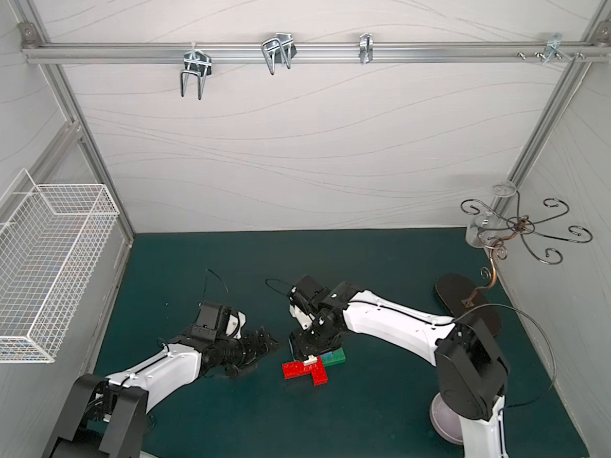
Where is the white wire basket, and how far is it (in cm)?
(16, 286), 70.3 cm
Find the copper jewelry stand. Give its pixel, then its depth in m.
(472, 306), 1.041 m
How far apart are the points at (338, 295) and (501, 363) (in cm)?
27.1
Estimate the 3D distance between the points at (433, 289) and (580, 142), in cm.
49.6
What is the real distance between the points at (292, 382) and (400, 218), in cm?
66.0
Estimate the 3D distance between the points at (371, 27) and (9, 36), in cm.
73.7
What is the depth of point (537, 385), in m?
0.959
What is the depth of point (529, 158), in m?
1.034
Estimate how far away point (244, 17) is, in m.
0.788
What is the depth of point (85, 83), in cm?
88.9
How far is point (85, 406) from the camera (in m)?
0.457
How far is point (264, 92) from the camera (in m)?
0.919
